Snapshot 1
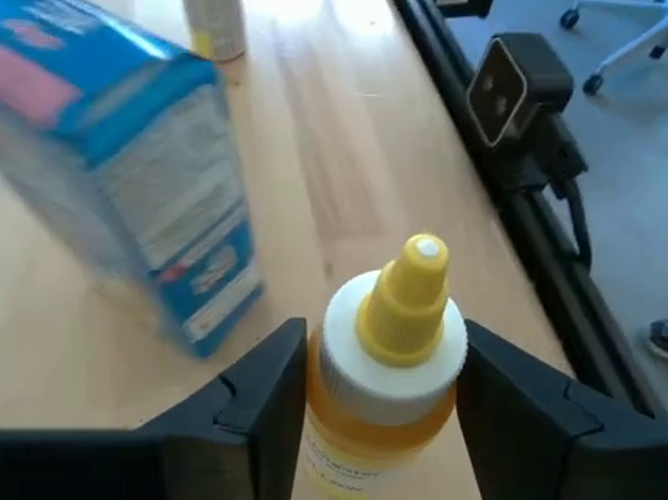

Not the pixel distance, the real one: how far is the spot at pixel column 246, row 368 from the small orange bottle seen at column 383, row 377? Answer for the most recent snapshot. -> About 2.3 cm, straight-line.
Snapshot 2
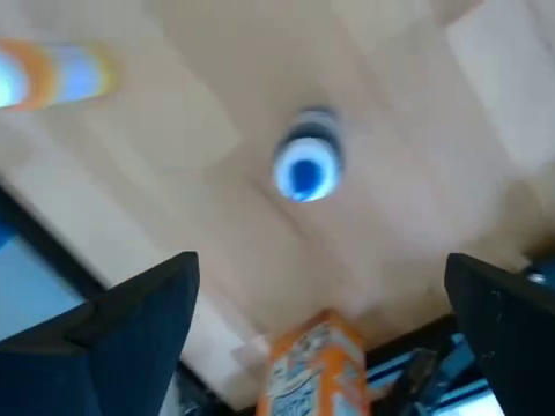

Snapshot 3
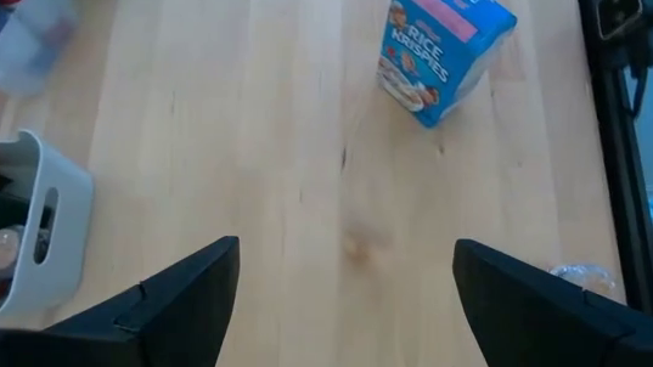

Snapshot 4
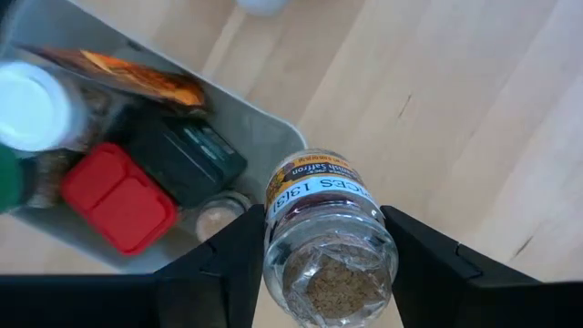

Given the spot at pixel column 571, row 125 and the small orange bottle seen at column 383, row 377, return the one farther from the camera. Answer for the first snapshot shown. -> The spot at pixel column 571, row 125 is further.
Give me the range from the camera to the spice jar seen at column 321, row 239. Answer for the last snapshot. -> Looks like 7.7 cm.
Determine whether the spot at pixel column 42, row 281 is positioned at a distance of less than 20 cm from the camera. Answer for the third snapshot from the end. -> no
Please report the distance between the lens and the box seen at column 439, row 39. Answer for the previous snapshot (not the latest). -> About 26.7 cm from the camera.
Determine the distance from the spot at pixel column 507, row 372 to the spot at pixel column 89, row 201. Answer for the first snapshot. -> 9.8 cm or so.
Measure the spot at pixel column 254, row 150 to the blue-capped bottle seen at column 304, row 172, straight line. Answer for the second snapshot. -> Roughly 10.8 cm.
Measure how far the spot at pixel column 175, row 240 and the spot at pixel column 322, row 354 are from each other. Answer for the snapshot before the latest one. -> 15.8 cm
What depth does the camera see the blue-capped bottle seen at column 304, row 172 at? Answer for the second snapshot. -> The camera is 16.8 cm from the blue-capped bottle seen at column 304, row 172.
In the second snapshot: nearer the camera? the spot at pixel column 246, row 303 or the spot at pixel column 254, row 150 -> The spot at pixel column 254, row 150, I think.
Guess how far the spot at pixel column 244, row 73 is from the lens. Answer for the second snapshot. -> 24.8 cm from the camera.
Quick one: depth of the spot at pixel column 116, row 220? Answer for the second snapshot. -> About 30.9 cm from the camera.
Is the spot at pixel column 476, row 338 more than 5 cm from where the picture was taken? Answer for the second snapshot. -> yes
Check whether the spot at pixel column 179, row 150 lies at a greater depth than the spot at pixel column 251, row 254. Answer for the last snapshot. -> yes
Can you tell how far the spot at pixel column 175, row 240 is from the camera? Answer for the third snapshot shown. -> Close to 33.8 cm.
